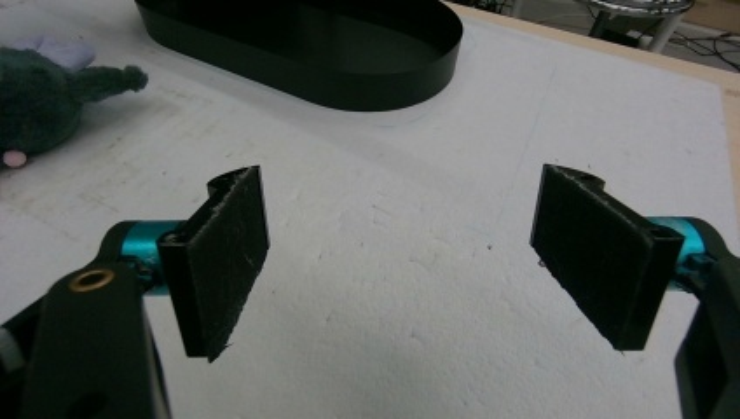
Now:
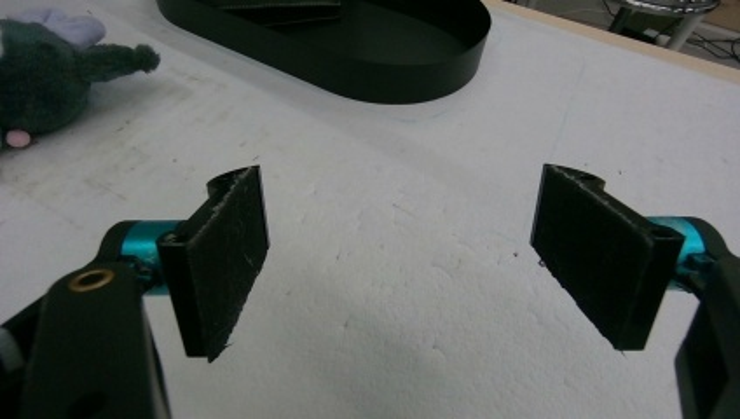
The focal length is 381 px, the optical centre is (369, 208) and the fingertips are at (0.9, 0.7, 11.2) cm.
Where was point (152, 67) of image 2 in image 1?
[141, 86]
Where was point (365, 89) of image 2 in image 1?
[346, 99]
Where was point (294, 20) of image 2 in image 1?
[276, 36]
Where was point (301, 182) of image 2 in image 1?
[284, 188]
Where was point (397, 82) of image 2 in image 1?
[374, 91]
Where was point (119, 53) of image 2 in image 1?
[109, 74]
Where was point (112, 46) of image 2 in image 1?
[102, 68]
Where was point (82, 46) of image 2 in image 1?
[74, 69]
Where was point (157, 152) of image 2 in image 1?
[147, 166]
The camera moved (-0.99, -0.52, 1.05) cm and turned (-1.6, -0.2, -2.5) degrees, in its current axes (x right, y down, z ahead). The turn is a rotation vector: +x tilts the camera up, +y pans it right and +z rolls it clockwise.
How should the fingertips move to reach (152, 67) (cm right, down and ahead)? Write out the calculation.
Match in image 1: (141, 86)
Lens distortion: small
With the camera's turn undone = (141, 86) rotated by (1.6, 0.2, 2.5) degrees = (146, 65)
Parallax in x = 146 − 152 = -6 px, too small to triangulate
Estimated depth ≈ 22.7 cm
Right of the camera ≈ -13.1 cm
Down from the camera ≈ -8.5 cm
From the fingertips = (right, down, depth) − fingertips = (-13.1, -8.5, 22.7) − (0.9, 0.7, 11.2) = (-14.0, -9.2, 11.5) cm
Between the fingers? no
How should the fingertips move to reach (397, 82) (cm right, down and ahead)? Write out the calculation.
Match in image 1: (374, 91)
Lens distortion: small
With the camera's turn undone = (374, 91) rotated by (1.6, 0.2, 2.5) degrees = (381, 80)
Parallax in x = 381 − 397 = -16 px
Pixels from centre = 381 − 369 = 12 px
Depth = (focal length × move right − pixels from centre × move ahead) / parallax = (381 × (-0.99) − 12 × 1.05) / (-16) = (-377.19 − 12.6) / (-16) = -389.79 / (-16) = 24.4 cm
Right of the camera = (x − centre x) × depth / focal length = (397 − 369) × 24.4 / 381 = 1.8 cm
Down from the camera = (y − centre y) × depth / focal length = (82 − 208) × 24.4 / 381 = -8.1 cm
From the fingertips = (right, down, depth) − fingertips = (1.8, -8.1, 24.4) − (0.9, 0.7, 11.2) = (0.9, -8.8, 13.2) cm
Between the fingers? no
